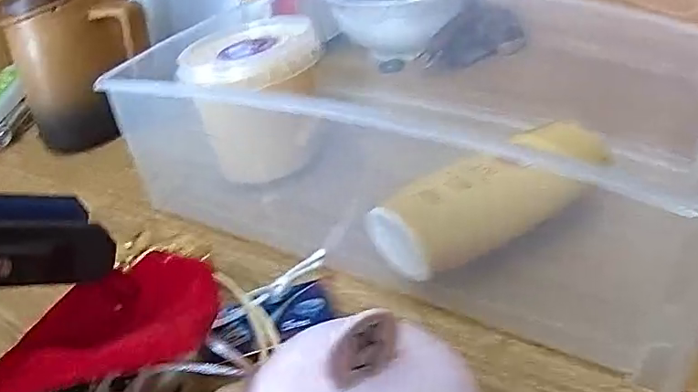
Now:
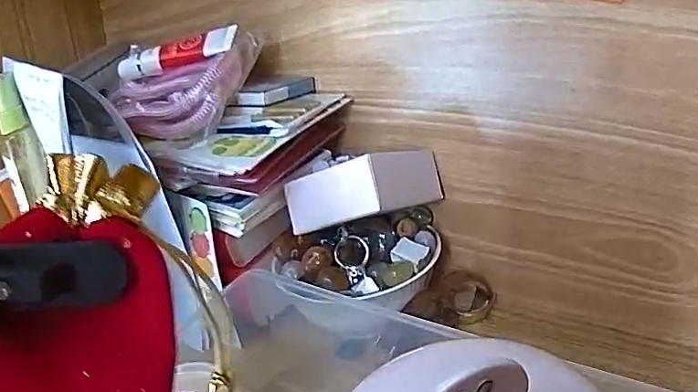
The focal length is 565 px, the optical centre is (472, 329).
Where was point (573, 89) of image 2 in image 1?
out of view
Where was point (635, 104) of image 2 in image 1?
out of view
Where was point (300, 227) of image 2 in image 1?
out of view
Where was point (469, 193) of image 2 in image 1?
out of view
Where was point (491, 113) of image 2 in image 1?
out of view
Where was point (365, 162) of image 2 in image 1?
out of view
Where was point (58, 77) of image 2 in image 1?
out of view
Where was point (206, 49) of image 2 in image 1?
out of view
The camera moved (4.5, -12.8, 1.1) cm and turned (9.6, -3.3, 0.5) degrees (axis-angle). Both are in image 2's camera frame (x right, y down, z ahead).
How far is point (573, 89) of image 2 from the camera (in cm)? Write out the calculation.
Same point in image 1: out of view, so can't triangulate
Depth by eye ≈ 29.9 cm
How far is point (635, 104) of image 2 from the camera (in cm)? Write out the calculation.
Same point in image 1: out of view, so can't triangulate
Depth by eye ≈ 28.9 cm
